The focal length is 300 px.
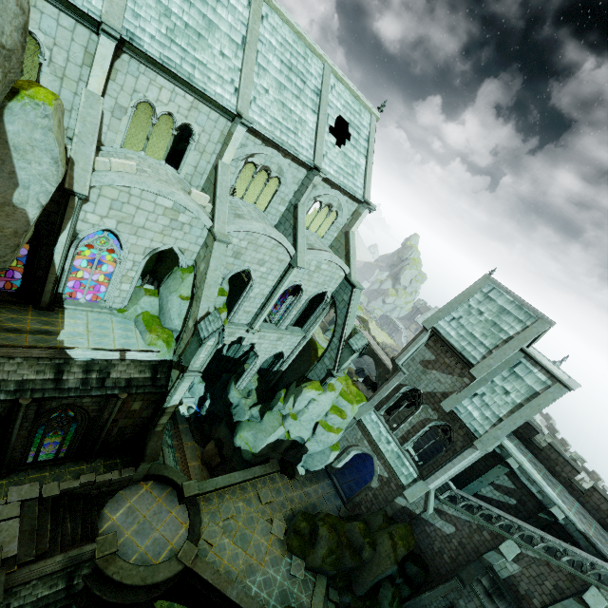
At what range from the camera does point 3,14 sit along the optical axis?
5.51m

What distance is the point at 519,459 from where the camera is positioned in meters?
21.4

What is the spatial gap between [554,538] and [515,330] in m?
12.4

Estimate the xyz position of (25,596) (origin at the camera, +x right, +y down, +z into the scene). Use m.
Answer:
(-12.07, 12.64, 13.16)

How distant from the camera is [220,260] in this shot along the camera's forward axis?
15531 mm

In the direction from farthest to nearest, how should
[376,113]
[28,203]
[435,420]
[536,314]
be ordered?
[376,113] → [435,420] → [536,314] → [28,203]

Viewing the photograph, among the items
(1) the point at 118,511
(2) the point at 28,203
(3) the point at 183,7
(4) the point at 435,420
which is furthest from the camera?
(4) the point at 435,420

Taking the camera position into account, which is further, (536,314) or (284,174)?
(536,314)

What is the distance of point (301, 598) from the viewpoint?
19.0 meters

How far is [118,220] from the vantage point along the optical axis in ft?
44.2

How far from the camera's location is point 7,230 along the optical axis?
27.6 ft

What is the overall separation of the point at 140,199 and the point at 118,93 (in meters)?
4.70

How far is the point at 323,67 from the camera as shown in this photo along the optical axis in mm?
20500

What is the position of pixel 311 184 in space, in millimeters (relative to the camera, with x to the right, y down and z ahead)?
(464, -7764, 19797)

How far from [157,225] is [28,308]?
676cm

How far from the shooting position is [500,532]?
64.0 feet

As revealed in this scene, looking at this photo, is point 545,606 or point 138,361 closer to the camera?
point 138,361

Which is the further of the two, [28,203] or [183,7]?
[183,7]

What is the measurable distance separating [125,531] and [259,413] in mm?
11158

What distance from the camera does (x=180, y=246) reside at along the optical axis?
51.3ft

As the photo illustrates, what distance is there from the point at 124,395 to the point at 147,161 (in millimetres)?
11531

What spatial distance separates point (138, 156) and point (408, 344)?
22.2 meters

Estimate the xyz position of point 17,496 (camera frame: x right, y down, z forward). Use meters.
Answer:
(-13.53, 9.09, 14.36)
